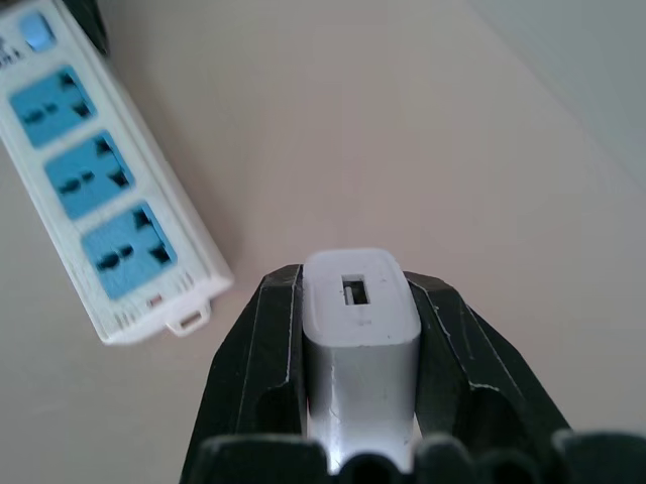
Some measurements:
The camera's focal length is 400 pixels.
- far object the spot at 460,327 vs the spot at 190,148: the spot at 190,148
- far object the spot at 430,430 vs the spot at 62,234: the spot at 62,234
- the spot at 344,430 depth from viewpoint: 0.077m
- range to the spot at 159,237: 0.176m
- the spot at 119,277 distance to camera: 0.172m
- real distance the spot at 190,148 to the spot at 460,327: 0.184m
